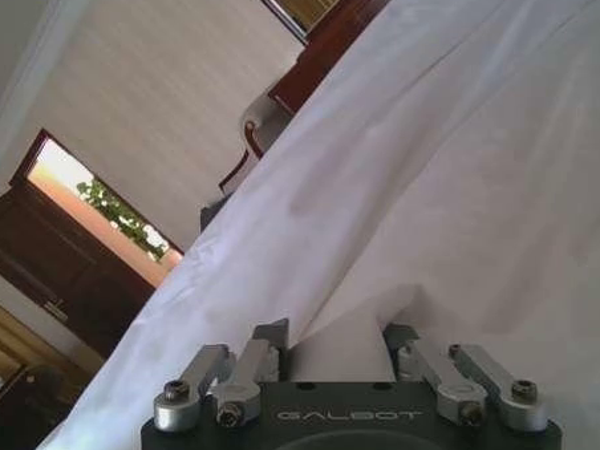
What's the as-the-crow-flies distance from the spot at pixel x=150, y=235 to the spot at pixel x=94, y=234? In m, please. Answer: 0.681 metres
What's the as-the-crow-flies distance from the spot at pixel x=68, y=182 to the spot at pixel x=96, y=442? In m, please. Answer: 5.134 metres
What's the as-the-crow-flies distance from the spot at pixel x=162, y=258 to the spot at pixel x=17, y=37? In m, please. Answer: 2.707 metres
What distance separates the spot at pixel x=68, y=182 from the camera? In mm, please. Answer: 5014 millimetres
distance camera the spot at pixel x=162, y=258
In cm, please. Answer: 571.8 centimetres
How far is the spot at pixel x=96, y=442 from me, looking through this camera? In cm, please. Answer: 35.7 centimetres
